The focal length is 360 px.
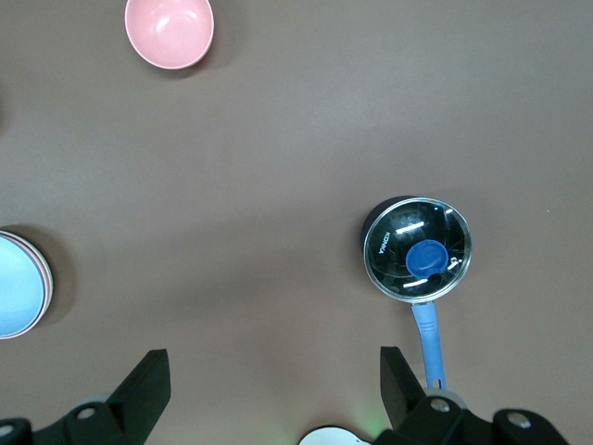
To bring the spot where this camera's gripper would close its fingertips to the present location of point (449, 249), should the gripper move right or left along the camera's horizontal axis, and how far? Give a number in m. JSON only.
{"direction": "right", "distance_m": 0.248}

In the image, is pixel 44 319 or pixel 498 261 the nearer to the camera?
pixel 498 261

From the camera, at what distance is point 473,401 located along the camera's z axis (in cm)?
69.4

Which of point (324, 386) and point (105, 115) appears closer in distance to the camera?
point (105, 115)

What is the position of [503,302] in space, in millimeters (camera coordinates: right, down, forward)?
(378, 145, 657)

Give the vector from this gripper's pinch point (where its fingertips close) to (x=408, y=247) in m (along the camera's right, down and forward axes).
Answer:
(0.178, -0.023, 0.385)

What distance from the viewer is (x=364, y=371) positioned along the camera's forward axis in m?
0.691

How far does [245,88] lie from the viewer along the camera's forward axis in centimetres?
60.3

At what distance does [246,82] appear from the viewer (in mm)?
601

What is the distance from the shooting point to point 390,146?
2.011 feet

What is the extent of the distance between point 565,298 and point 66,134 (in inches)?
37.30

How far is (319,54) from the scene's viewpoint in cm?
58.8

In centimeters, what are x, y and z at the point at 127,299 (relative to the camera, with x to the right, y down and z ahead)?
(-32.8, 14.5, 68.2)

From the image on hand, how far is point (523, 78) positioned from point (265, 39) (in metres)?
0.430

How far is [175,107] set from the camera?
0.612m

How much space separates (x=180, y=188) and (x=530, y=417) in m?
0.620

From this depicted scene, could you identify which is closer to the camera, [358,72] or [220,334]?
[358,72]

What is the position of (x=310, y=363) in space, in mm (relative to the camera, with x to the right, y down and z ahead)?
(23, 270, 692)

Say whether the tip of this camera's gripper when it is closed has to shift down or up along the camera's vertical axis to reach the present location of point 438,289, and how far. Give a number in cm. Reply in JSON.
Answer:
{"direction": "down", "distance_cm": 4.6}

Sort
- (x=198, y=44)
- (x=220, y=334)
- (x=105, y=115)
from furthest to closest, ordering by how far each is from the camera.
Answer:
1. (x=220, y=334)
2. (x=105, y=115)
3. (x=198, y=44)

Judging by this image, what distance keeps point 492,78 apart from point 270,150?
0.388 metres

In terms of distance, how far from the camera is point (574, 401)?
687 millimetres

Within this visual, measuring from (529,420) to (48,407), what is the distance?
3.033 ft

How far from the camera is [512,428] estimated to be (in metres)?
0.092

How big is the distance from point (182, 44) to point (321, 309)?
0.515 meters

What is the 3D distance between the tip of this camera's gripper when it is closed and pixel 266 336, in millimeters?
546

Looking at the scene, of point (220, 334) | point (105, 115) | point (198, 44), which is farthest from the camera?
point (220, 334)
